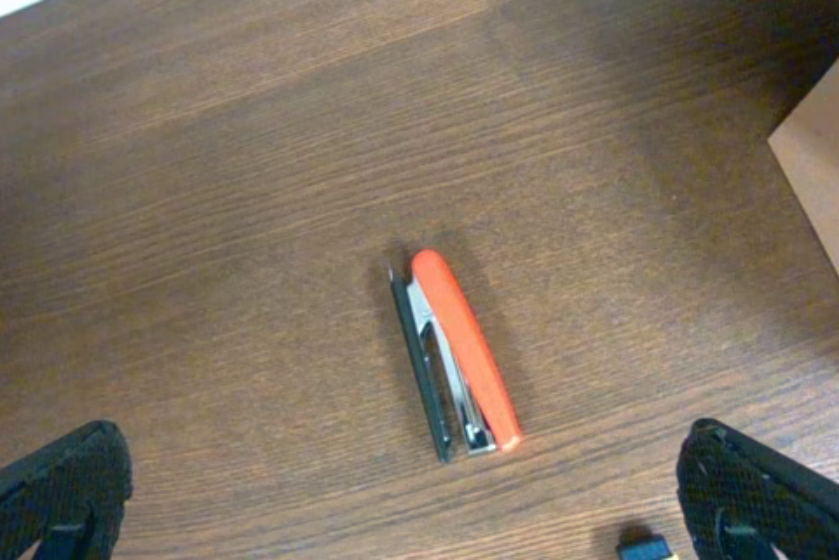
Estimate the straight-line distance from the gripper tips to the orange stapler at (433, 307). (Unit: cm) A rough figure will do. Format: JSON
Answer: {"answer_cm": 18}
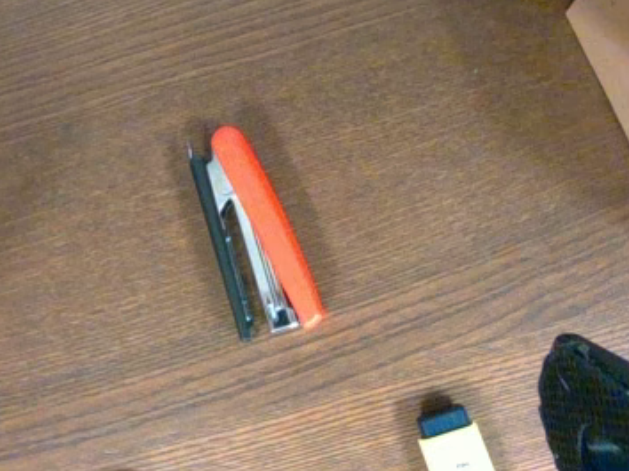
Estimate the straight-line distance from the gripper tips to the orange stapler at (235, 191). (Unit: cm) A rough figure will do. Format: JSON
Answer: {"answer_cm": 18}
